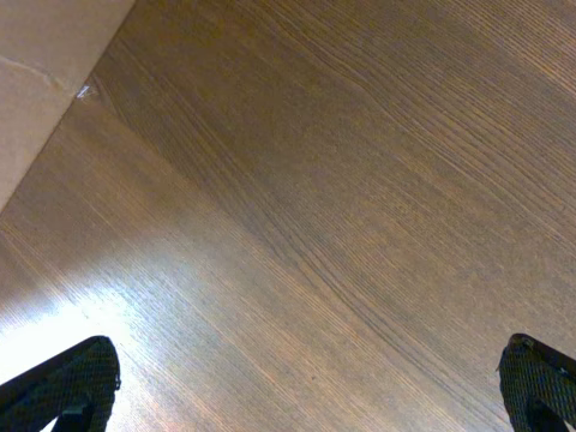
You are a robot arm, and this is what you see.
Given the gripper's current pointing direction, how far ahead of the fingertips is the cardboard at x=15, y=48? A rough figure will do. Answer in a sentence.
That'd be 32 cm.
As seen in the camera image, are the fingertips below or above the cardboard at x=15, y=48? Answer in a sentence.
In the camera image, the fingertips are below the cardboard at x=15, y=48.
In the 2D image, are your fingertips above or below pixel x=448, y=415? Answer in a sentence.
In the 2D image, the fingertips are above pixel x=448, y=415.
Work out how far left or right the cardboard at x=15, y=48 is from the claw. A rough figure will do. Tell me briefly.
Around 28 cm to the left.
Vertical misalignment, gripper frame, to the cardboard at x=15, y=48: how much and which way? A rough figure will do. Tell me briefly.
6 cm up.
